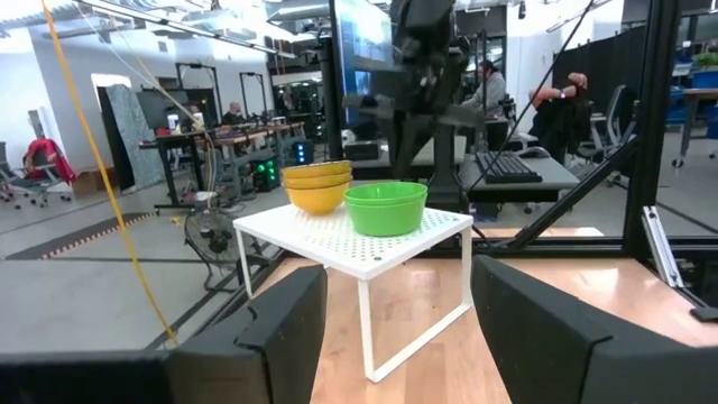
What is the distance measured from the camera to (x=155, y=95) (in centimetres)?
381.1

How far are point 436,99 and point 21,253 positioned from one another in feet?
15.143

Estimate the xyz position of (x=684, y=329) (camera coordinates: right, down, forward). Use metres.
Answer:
(0.443, 0.169, 0.493)

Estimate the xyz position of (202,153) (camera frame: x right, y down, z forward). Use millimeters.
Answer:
(-1806, -596, 4101)

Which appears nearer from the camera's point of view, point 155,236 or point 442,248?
point 442,248

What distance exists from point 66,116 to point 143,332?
4.235m

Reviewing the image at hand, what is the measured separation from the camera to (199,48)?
4840 millimetres

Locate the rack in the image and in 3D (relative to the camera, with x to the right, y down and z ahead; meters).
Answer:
(377, 256), at (0.019, 0.060, 0.434)

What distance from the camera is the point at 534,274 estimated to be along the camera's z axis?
674 millimetres

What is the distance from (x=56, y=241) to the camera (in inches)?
147.09

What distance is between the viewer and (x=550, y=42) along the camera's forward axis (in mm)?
4222

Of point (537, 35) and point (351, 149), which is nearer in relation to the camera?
point (351, 149)

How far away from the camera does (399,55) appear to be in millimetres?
422

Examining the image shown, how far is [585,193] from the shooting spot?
68.8 cm

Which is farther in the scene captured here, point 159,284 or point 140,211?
point 140,211

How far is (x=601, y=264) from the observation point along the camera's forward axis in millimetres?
686

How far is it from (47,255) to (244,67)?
3184 mm

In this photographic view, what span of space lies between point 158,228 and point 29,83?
2.720 m
